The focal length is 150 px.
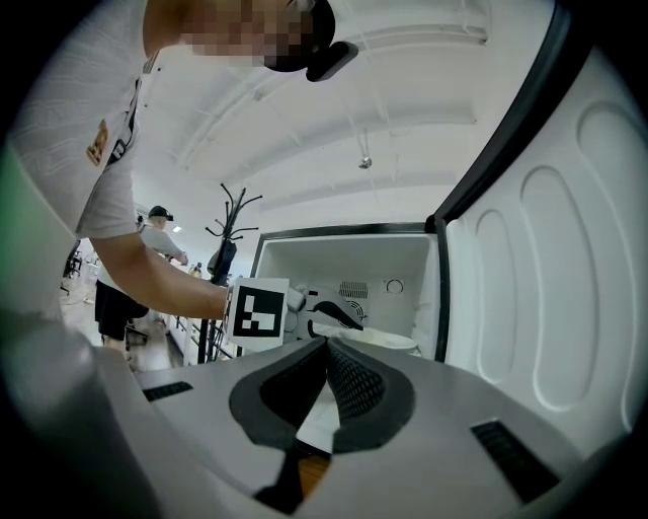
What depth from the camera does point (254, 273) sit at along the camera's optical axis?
1.492ft

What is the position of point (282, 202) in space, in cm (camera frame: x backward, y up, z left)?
(-472.3, 182.8, 139.7)

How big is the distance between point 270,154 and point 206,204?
2.933 metres

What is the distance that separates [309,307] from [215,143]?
14.409 feet

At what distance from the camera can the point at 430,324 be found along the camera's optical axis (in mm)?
201

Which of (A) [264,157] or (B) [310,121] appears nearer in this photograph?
(B) [310,121]

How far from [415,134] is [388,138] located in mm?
537

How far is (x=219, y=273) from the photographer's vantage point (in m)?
1.021

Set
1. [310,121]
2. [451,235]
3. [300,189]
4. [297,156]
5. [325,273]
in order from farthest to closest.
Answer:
[300,189] > [297,156] > [310,121] > [325,273] > [451,235]

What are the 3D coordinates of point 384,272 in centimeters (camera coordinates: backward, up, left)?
(-43.0, -4.0, -17.0)

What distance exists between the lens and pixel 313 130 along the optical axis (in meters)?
2.504

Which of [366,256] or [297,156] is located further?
[297,156]

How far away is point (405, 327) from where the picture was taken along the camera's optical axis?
0.376 m

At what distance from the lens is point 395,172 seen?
123.83 inches

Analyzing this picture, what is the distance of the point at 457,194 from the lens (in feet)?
0.503

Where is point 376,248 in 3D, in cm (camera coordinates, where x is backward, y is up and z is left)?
(-33.7, 2.2, -11.4)

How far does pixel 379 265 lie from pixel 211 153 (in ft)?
15.196

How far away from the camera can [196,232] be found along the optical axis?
176.18 inches

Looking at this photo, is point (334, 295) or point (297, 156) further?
point (297, 156)

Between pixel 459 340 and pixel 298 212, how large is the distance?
530.3 cm

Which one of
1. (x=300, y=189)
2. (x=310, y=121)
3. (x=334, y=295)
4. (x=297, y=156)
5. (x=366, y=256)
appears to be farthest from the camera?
(x=300, y=189)

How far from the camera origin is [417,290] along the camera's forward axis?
1.083 feet

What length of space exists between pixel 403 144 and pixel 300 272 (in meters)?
3.419
